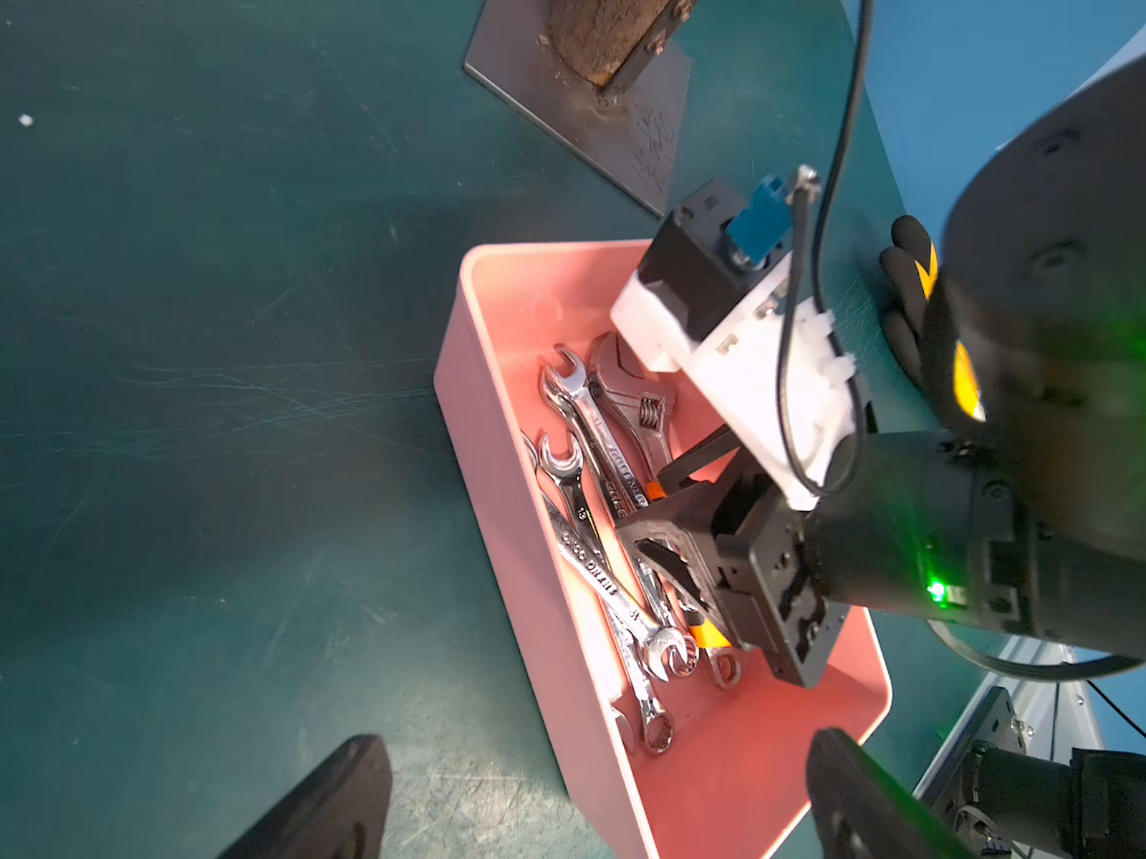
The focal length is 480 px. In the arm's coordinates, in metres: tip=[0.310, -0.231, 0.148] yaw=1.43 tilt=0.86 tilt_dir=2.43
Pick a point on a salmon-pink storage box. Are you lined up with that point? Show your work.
Salmon-pink storage box: at (503, 521)
Going straight down, the gripper lands at: (439, 630)
Offset right in the picture ~ 0.012 m
Offset up in the picture ~ 0.040 m
Picture right, in the arm's axes = (cos(yaw), sin(yaw)) = (cos(1.43), sin(1.43)) = (0.140, 0.990)
Picture up, in the arm's axes = (-sin(yaw), cos(yaw)) = (-0.990, 0.140)
Move = offset right * picture right + offset up * picture up = 0.012 * (0.140, 0.990) + 0.040 * (-0.990, 0.140) = (-0.038, 0.017) m
Target = tip + move = (0.310, -0.231) + (-0.038, 0.017) = (0.272, -0.214) m
Distance to move = sqrt((-0.038)**2 + 0.017**2) = 0.042 m
Lined up (within 0.02 m)? 0.042 >= 0.02, so no
